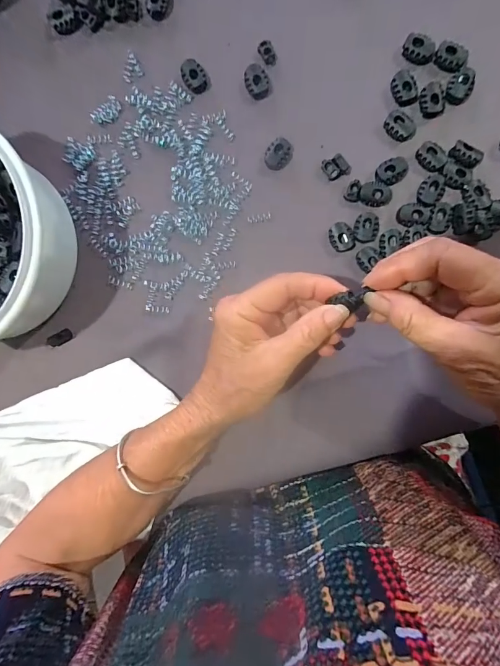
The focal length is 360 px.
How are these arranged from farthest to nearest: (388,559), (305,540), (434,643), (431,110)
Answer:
(431,110), (305,540), (388,559), (434,643)

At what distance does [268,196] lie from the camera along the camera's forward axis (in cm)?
28.3

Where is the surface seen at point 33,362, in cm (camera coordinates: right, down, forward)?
(-18.3, 2.5, 30.5)

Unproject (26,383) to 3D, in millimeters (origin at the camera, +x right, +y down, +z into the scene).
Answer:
(-192, 43, 310)

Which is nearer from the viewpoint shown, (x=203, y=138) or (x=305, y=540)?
(x=305, y=540)

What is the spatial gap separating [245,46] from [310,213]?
0.135 m

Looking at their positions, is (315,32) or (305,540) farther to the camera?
(315,32)

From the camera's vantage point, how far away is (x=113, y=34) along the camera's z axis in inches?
11.14

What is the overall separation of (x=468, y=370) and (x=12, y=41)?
405 millimetres

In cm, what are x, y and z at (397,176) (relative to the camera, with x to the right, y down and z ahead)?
(11.0, -11.7, 26.9)

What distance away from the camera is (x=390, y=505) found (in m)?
0.236

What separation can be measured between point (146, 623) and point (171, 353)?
177mm

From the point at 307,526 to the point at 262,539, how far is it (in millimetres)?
32

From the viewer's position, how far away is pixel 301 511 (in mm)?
263

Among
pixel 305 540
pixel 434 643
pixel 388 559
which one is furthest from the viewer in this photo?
pixel 305 540

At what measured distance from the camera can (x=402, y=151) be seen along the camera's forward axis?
0.273 meters

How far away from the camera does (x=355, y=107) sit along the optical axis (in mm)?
276

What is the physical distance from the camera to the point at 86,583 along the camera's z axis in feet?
0.893

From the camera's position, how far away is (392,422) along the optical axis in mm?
291

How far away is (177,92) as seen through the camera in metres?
0.280

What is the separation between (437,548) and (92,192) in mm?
350

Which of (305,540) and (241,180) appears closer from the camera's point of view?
(305,540)

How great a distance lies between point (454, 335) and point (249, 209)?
0.175 m
